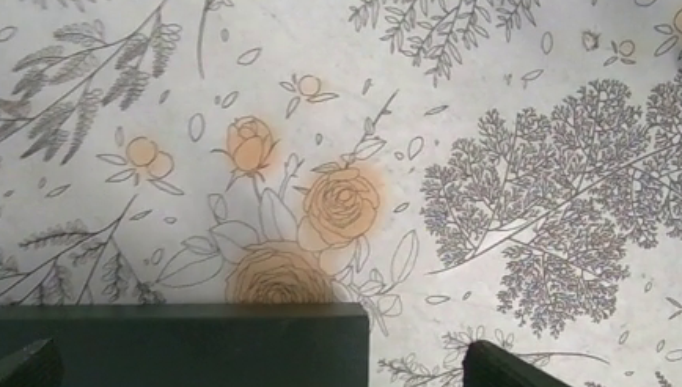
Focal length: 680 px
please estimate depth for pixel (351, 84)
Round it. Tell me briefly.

Roughly 0.25 m from the viewpoint.

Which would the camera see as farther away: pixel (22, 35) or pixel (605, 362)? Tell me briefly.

Pixel (605, 362).

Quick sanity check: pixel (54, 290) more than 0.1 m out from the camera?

Yes

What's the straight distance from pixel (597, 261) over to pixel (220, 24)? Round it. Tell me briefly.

Looks like 0.16 m.

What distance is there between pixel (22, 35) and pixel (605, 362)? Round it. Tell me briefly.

That's roughly 0.25 m.

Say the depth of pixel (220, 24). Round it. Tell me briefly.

I'd estimate 0.24 m.

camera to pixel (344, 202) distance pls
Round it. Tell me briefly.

0.25 m from the camera.

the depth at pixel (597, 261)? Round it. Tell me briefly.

Its depth is about 0.26 m.

